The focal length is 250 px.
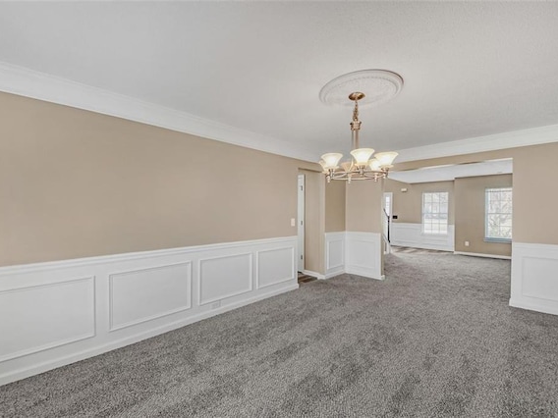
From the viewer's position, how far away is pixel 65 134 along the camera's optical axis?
2.30 m

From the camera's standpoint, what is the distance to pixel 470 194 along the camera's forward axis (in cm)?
761

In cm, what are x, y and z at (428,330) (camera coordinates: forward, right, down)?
(290, 172, 139)

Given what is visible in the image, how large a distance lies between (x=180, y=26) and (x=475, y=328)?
4.11 metres

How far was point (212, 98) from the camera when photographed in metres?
2.59

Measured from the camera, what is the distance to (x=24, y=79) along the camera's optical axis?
2.09m

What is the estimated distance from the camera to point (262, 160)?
3.97 metres

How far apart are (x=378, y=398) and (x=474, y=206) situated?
25.6 ft

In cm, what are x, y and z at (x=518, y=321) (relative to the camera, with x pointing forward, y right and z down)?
(316, 299, 141)

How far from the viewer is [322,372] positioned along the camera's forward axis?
2.14m

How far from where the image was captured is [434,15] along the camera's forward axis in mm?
1460

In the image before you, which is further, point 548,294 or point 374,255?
point 374,255

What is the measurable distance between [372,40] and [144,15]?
142 cm

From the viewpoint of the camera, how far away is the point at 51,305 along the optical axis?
2.22 meters

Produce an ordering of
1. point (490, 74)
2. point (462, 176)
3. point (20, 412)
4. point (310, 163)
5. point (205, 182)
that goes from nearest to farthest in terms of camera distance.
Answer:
point (20, 412), point (490, 74), point (205, 182), point (310, 163), point (462, 176)

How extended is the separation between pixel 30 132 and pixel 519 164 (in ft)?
18.9

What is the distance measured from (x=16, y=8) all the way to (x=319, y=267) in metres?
4.95

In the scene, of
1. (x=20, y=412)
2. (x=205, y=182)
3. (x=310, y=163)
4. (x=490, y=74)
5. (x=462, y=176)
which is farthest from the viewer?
(x=462, y=176)

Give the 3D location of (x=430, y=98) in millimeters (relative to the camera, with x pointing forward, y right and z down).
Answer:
(2523, 1516, -1103)

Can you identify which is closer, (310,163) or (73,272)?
(73,272)

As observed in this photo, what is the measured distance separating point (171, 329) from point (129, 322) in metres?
0.48

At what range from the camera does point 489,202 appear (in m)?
7.34
